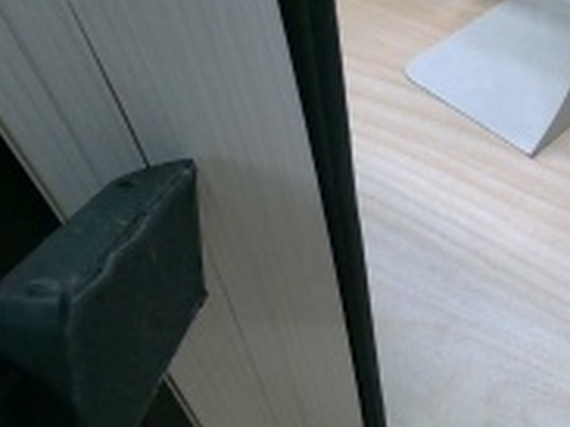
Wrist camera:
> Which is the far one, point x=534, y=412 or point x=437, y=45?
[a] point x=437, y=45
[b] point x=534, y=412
a
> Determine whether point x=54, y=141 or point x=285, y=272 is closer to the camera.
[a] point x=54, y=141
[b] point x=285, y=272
a
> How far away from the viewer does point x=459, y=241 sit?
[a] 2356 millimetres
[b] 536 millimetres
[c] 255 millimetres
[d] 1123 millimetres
c
